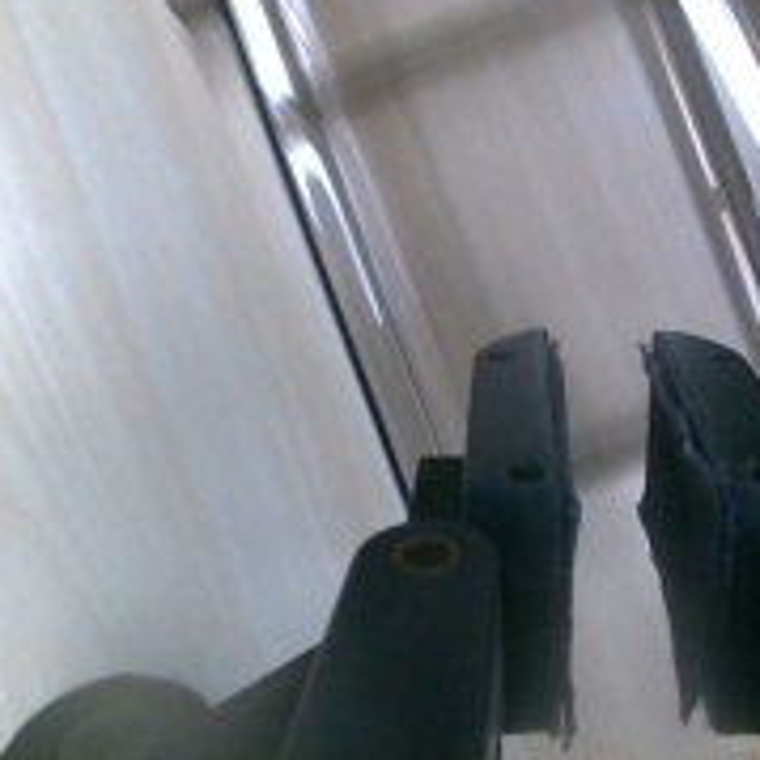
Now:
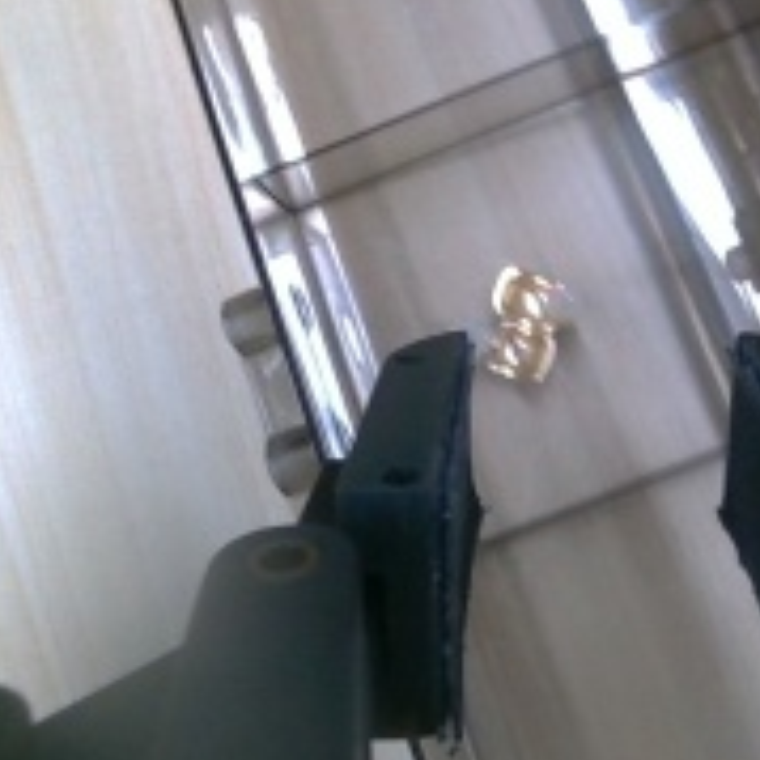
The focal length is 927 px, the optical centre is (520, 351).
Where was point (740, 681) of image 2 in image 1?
[624, 215]
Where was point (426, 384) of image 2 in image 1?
on the gripper
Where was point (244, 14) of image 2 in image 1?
out of view
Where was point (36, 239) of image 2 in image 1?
out of view
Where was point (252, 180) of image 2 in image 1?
out of view
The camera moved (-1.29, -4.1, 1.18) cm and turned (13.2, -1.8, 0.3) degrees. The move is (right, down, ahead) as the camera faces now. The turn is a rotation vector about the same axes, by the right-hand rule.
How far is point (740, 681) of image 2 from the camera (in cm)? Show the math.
Same point in image 1: (624, 215)
Lens distortion: small
With the camera's turn undone = (624, 215) rotated by (-13.2, 1.8, -0.3) degrees = (653, 429)
Parallax in y = 429 - 681 = -252 px
Pixels from centre = 429 - 351 = 78 px
Depth = (focal length · move down - pixels from centre · move ahead) / parallax = (927 · (-4.1) - 78 · 1.18) / (-252) = (-3800.7 - 92.04) / (-252) = -3892.74 / (-252) = 15.4 cm
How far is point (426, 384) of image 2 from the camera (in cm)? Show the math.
Same point in image 1: it moves with the camera, so can't triangulate
Estimated depth ≈ 9.3 cm
